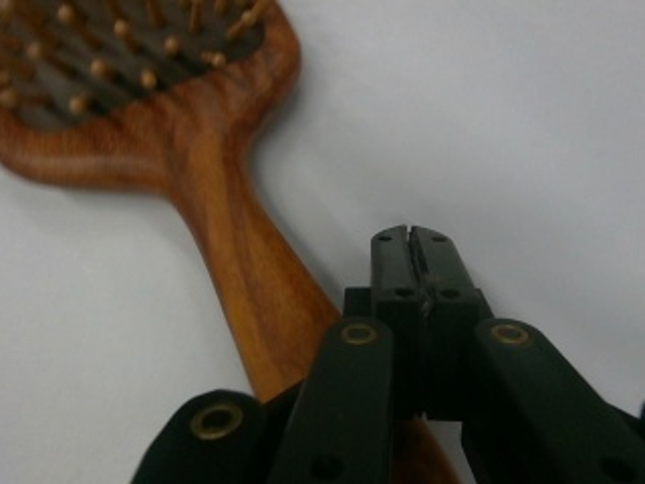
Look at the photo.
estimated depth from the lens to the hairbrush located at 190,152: 3.8 inches
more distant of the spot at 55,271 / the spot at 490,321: the spot at 55,271
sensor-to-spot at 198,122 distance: 3.9 inches
